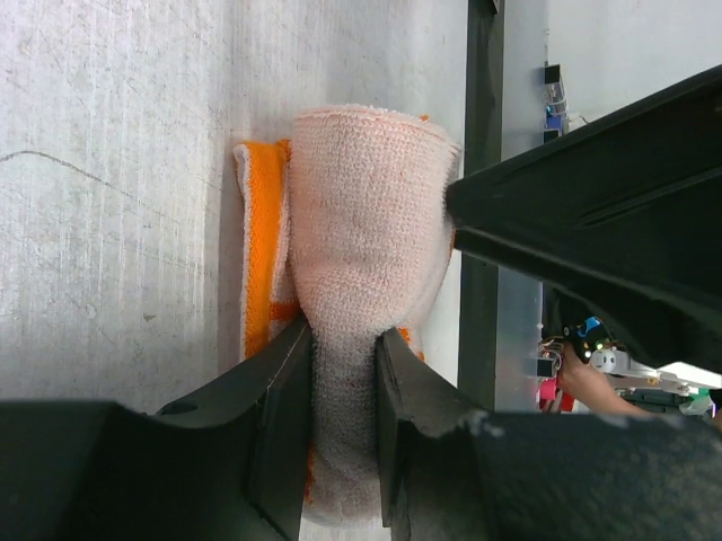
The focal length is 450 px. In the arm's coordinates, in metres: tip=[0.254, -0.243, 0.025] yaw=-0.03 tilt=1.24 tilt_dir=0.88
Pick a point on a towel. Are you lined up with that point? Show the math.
Towel: at (359, 224)
Going straight down, the gripper lands at: (299, 322)
Offset right in the image ≈ -0.020 m (measured parallel to the ground, though from here the point appears right of the landing spot)
Offset up in the image ≈ 0.031 m
Image right, in the arm's axes = (cos(yaw), sin(yaw)) = (cos(-0.03), sin(-0.03)) = (1.000, -0.030)
Image up, in the arm's axes = (-sin(yaw), cos(yaw)) = (0.030, 1.000)
Move = offset right × image right + offset up × image up = -0.020 × (1.000, -0.030) + 0.031 × (0.030, 1.000) = (-0.019, 0.032) m
Target = tip + move = (0.254, -0.243) + (-0.019, 0.032) = (0.235, -0.211) m
Length of the move = √((-0.019)² + 0.032²) = 0.037 m
Lined up (within 0.02 m)? 0.037 ≥ 0.02, so no
